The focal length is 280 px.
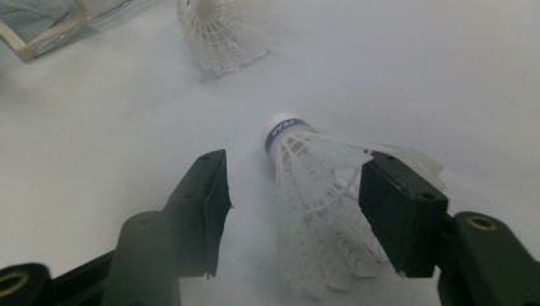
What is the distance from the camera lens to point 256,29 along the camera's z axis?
8.89 inches

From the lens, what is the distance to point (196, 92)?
0.191m

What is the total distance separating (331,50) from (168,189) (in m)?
0.146

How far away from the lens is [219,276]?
0.118 m

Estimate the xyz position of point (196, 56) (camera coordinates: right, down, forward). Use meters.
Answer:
(-0.056, -0.073, 0.211)

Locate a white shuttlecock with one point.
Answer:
[312,191]

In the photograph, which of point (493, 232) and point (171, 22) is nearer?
point (493, 232)

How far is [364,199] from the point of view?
9.2cm

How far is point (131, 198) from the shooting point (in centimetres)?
14.6

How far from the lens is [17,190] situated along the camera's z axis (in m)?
0.160

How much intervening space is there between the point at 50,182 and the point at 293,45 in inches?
7.21

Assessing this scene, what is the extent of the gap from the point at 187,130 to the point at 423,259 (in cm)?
14.0

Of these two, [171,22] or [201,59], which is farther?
[171,22]

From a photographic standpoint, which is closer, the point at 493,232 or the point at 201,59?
the point at 493,232

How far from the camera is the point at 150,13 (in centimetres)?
26.8

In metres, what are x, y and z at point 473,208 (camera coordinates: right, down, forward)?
(0.090, 0.025, 0.122)

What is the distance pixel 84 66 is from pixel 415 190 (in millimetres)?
258

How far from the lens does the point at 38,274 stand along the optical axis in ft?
0.177
